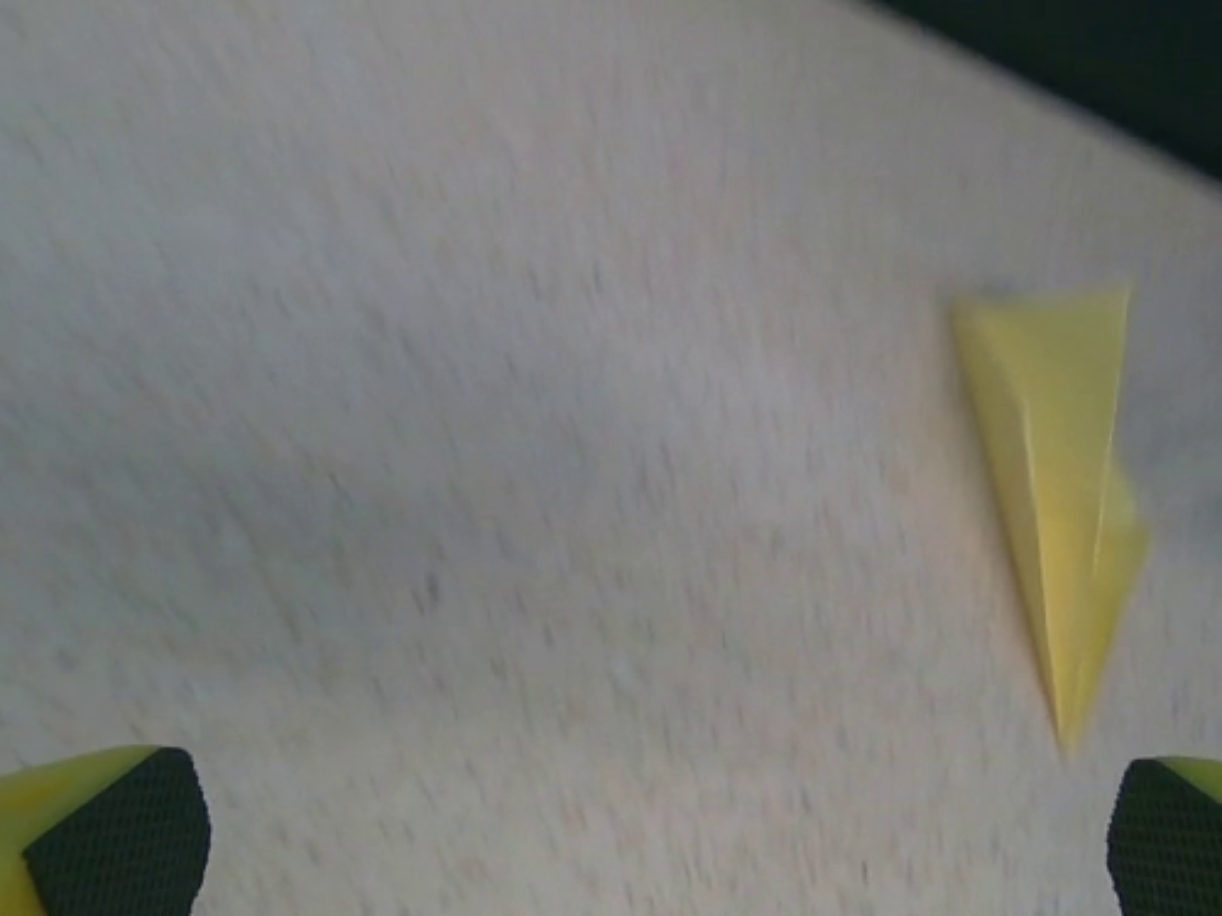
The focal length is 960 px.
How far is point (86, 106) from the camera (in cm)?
30.7
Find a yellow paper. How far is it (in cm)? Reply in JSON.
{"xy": [1044, 358], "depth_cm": 40.3}
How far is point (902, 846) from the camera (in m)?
0.312
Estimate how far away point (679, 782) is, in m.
0.290
